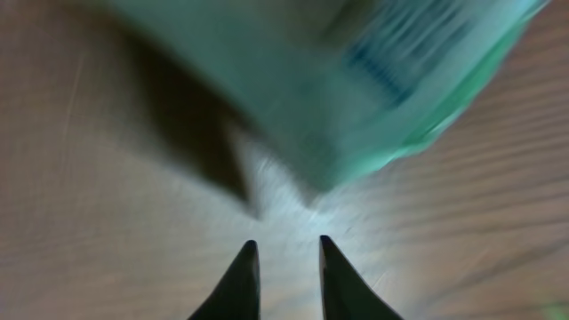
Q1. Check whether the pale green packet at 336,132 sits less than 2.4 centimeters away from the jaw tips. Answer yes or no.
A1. no

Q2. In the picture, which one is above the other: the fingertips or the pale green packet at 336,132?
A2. the pale green packet at 336,132

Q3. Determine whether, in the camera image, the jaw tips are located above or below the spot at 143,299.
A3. above

